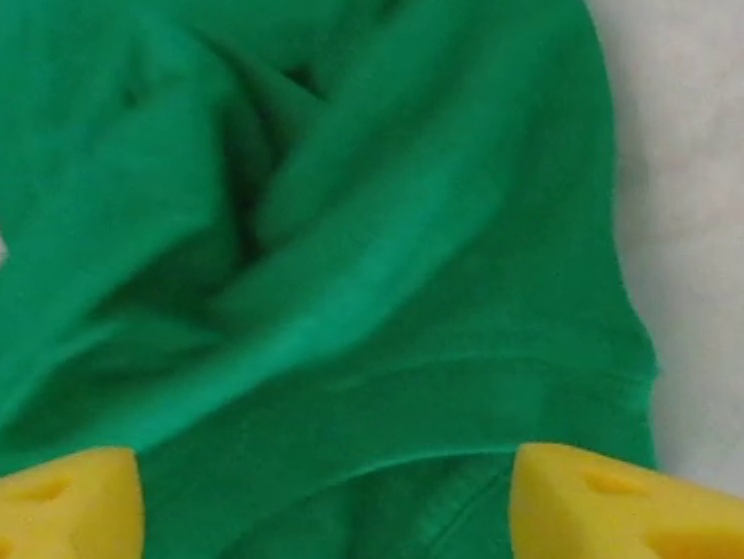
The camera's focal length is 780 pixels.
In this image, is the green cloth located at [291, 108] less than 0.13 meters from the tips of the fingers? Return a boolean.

True

